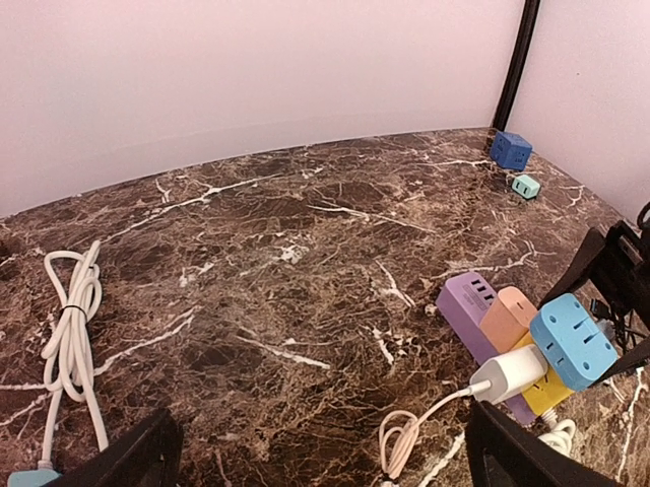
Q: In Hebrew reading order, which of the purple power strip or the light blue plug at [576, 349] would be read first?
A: the light blue plug
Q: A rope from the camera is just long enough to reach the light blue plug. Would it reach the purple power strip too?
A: no
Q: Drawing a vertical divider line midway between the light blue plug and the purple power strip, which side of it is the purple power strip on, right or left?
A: left
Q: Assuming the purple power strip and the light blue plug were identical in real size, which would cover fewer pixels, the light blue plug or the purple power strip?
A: the purple power strip
